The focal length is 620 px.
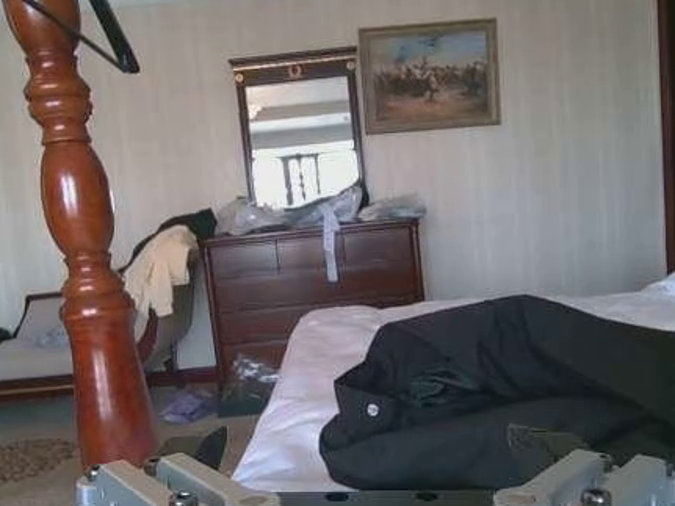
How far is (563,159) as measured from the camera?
3.809 meters

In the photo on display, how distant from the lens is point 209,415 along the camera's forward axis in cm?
305.5

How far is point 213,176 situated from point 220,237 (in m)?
0.627

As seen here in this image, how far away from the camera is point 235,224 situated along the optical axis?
11.073 feet

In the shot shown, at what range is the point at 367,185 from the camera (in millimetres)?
3815

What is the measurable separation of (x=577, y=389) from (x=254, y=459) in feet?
1.439

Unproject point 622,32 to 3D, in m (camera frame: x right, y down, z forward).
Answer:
(1.705, -1.318, 3.770)

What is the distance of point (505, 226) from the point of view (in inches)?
150.74

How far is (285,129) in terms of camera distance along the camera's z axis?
12.277ft

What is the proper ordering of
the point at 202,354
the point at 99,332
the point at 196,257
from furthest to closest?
the point at 202,354, the point at 196,257, the point at 99,332

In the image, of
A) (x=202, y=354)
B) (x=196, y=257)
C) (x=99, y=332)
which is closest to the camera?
(x=99, y=332)

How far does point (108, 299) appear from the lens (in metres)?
0.749

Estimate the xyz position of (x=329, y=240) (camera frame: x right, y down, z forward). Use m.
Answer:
(-0.041, -0.062, 3.263)

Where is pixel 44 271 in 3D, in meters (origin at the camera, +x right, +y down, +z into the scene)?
(-1.831, 0.120, 3.839)

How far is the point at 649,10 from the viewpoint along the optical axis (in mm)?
3762

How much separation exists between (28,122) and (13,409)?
1725 mm

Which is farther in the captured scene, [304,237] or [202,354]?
[202,354]

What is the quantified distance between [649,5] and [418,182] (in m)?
1.714

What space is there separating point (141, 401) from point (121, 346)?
7.5cm

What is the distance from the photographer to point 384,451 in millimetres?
513

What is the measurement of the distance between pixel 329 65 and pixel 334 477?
343.1 cm

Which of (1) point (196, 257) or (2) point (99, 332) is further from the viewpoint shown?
(1) point (196, 257)

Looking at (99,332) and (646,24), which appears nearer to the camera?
(99,332)
